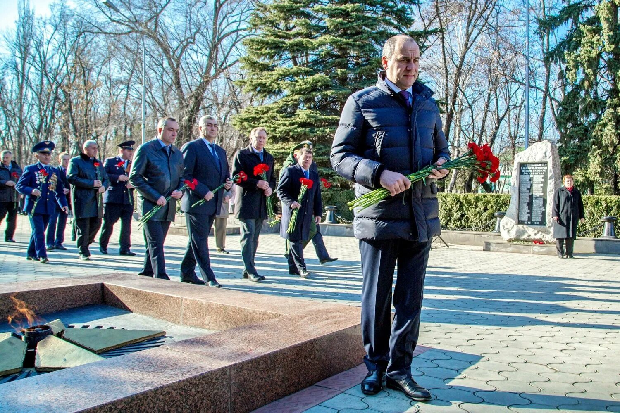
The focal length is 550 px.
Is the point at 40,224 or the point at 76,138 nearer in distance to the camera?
the point at 40,224

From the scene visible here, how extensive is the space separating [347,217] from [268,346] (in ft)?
60.1

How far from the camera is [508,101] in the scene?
112 feet

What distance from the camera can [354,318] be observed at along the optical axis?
387cm

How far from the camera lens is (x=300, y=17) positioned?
2441 cm

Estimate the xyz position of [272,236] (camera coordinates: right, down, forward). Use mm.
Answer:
(-1185, 936, 17438)

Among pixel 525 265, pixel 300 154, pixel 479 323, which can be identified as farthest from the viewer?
pixel 525 265

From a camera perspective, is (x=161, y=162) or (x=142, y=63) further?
(x=142, y=63)

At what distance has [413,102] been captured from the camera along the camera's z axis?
3.29m

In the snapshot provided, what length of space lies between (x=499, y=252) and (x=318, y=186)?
22.3 feet

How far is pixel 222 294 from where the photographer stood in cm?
466

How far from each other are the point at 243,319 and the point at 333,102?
65.5ft

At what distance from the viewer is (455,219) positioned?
62.5 feet

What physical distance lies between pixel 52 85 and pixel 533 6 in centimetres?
3135

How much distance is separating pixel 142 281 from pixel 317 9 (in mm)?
19754

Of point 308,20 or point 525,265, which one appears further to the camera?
point 308,20

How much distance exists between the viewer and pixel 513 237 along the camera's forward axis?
48.8 ft

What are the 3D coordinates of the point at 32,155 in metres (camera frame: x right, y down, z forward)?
(-24.20, -4.46, 48.06)

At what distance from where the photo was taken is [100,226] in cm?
1109

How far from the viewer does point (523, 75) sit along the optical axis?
31.8 metres

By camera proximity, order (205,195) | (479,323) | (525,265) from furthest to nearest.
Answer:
(525,265) → (205,195) → (479,323)

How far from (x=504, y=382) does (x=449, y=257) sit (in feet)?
29.8

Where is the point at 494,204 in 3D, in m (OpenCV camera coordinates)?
(6.14, -0.08, 18.30)
